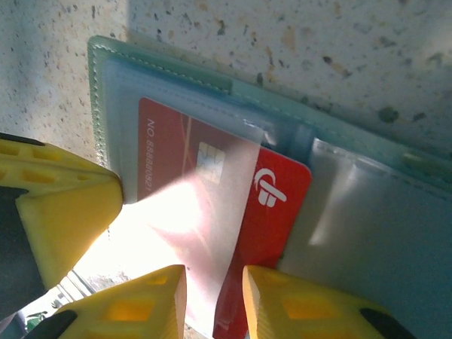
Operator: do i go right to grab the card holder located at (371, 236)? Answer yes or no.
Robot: Yes.
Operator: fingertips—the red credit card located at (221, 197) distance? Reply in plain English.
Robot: The distance separating the red credit card located at (221, 197) from the fingertips is 2.7 cm.
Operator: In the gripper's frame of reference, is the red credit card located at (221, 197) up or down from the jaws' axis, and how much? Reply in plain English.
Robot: The gripper's vertical error to the red credit card located at (221, 197), expressed in its own frame, is 2.6 cm up.
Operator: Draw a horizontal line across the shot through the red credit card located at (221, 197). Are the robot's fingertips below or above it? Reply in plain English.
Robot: In the shot, the robot's fingertips are below the red credit card located at (221, 197).
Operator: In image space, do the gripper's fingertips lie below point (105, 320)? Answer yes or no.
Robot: No.
